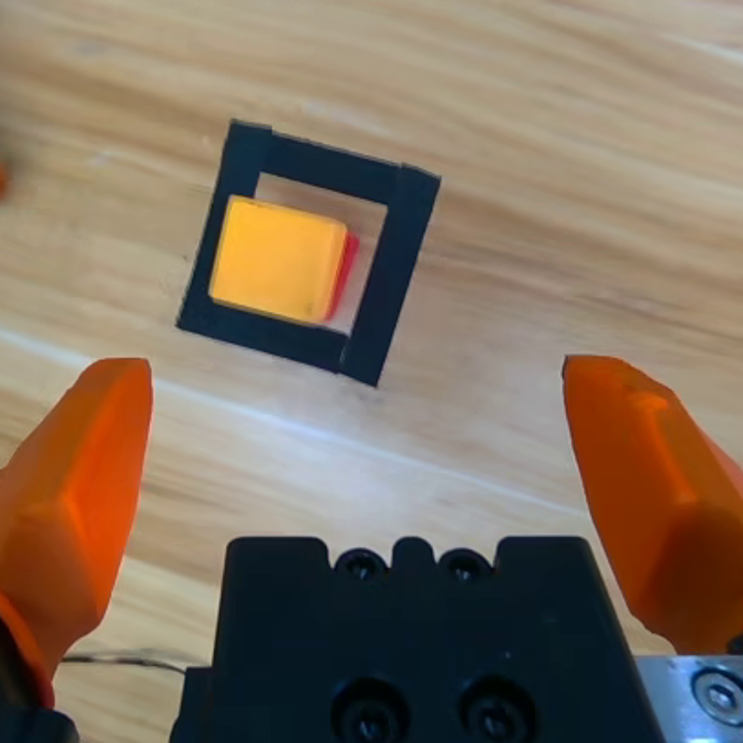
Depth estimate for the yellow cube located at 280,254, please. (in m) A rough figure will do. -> 0.26 metres.
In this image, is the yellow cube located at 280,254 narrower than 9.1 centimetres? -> Yes.
